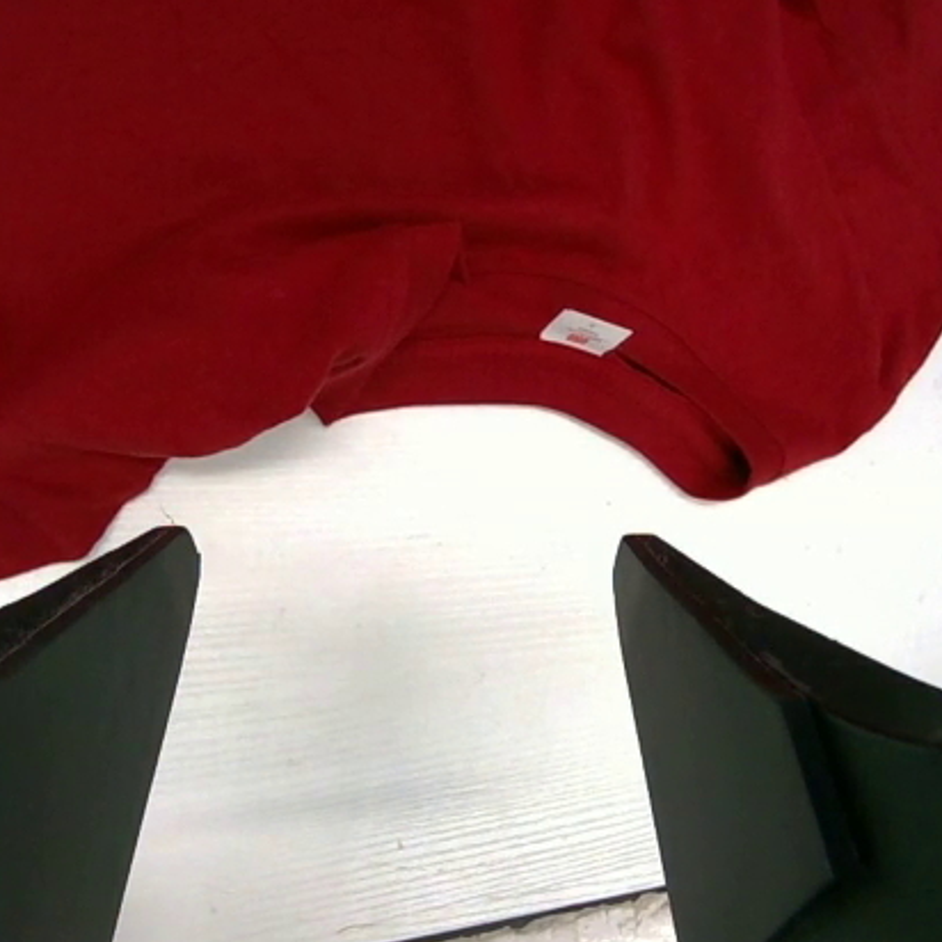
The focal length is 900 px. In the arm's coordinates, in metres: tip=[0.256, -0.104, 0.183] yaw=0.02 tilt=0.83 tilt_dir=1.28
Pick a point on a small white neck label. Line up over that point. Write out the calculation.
Small white neck label: at (584, 332)
Going straight down, the gripper lands at: (263, 448)
Error right in the picture ≈ 0.111 m
Error up in the picture ≈ 0.040 m
Picture right, in the arm's axes = (cos(yaw), sin(yaw)) = (cos(0.02), sin(0.02)) = (1.000, 0.020)
Picture up, in the arm's axes = (-sin(yaw), cos(yaw)) = (-0.020, 1.000)
Move = error right × picture right + error up × picture up = 0.111 × (1.000, 0.020) + 0.040 × (-0.020, 1.000) = (0.110, 0.042) m
New position = tip + move = (0.256, -0.104) + (0.110, 0.042) = (0.366, -0.062) m
Distance to move = √(0.110² + 0.042²) = 0.118 m
Already lined up (within 0.02 m)? 0.118 ≥ 0.02, so no
